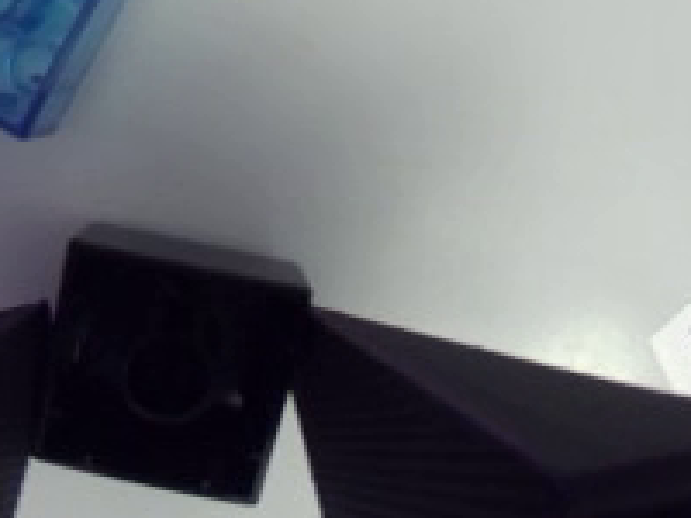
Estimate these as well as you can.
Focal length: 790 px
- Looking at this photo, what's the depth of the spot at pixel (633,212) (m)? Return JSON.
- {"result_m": 0.130}
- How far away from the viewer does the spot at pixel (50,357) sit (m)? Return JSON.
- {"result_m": 0.118}
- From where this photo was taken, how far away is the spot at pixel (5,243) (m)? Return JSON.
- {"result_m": 0.114}
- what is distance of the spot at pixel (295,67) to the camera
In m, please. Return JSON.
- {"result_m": 0.117}
